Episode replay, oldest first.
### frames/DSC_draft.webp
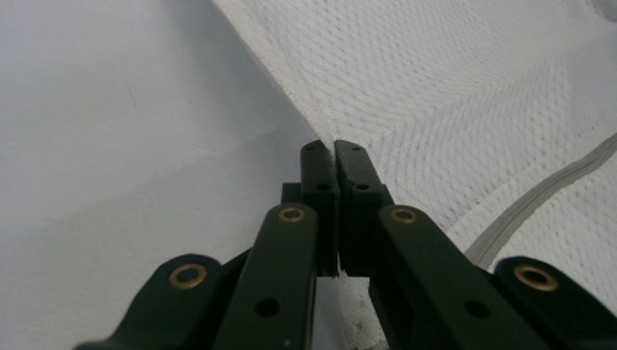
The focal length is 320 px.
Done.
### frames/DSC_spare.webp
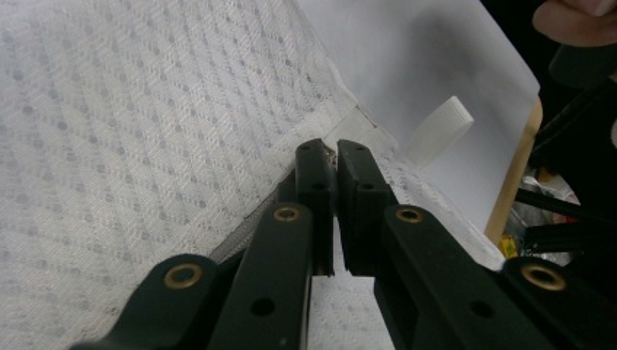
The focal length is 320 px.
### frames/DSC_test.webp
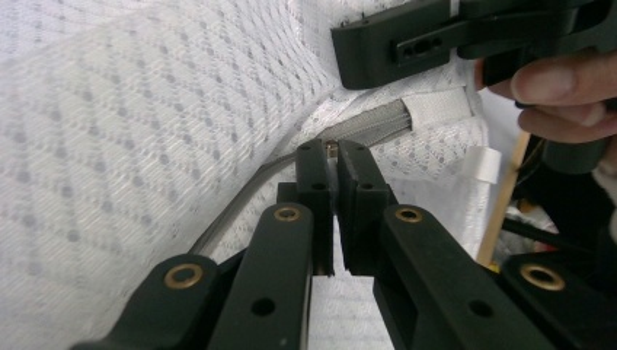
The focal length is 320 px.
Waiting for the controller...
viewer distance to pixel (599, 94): 11 centimetres
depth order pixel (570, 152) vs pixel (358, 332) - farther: pixel (570, 152)
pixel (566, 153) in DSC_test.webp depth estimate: 16 centimetres
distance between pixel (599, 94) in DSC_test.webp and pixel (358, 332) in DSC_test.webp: 13 centimetres
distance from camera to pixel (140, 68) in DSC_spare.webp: 10 centimetres
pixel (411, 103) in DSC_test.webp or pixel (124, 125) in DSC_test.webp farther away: pixel (411, 103) in DSC_test.webp
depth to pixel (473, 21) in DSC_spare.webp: 23 centimetres
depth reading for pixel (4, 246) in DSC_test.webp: 8 centimetres
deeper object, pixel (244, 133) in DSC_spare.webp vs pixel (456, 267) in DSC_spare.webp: pixel (244, 133) in DSC_spare.webp
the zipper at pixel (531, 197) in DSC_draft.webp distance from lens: 18 centimetres
